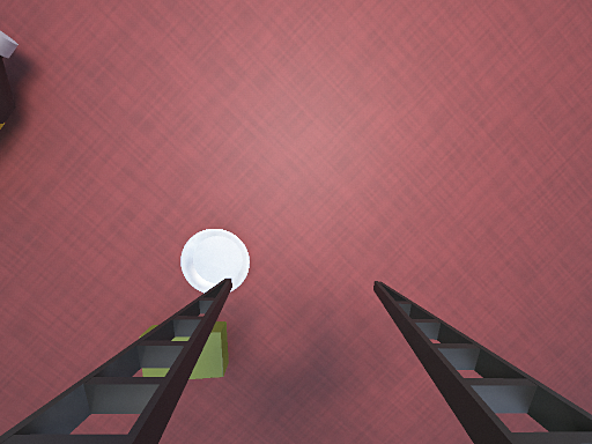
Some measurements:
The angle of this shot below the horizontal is 84°.
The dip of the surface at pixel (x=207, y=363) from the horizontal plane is 0°.
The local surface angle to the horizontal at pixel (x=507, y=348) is 0°.
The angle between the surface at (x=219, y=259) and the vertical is 90°.
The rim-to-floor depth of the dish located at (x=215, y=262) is 0.3 in.
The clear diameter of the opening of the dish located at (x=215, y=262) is 2.4 in.
